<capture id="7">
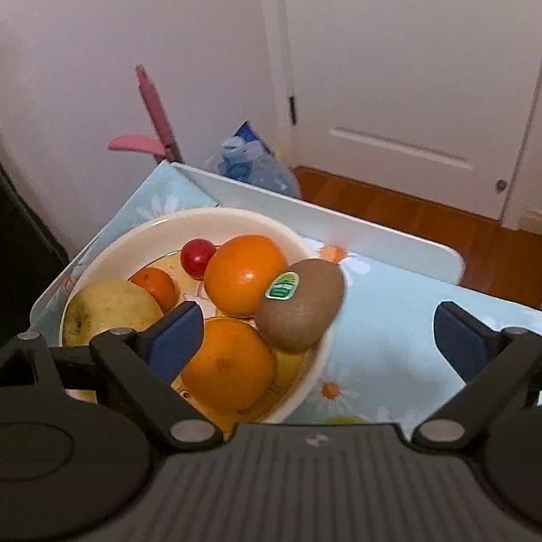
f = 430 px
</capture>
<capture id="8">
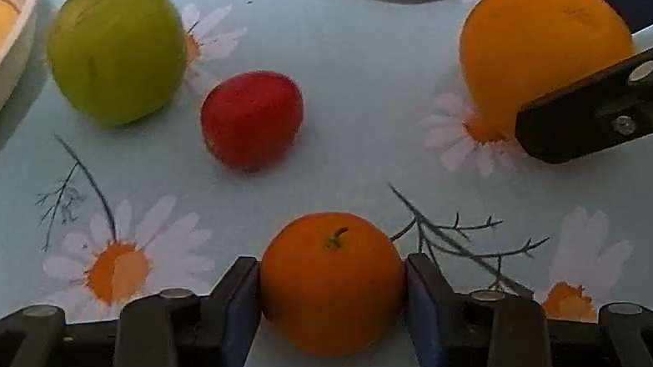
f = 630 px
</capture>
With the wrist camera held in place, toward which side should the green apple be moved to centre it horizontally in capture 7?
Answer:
right
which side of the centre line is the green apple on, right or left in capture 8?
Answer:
left
